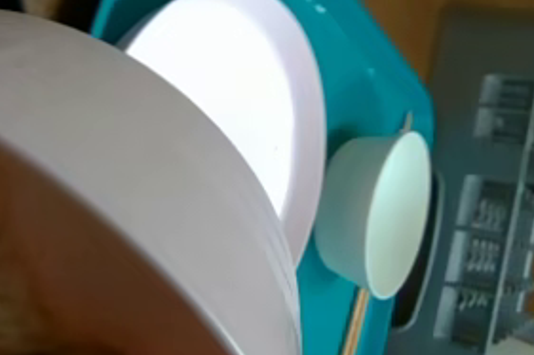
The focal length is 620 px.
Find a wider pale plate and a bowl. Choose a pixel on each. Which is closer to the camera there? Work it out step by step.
Wider pale plate: pixel (223, 42), depth: about 29.5 cm
Bowl: pixel (379, 173), depth: about 39.0 cm
Compare the depths: 29.5 < 39.0
Closer: wider pale plate
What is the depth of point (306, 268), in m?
0.425
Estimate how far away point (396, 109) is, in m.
0.517
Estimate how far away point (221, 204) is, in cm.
9.0
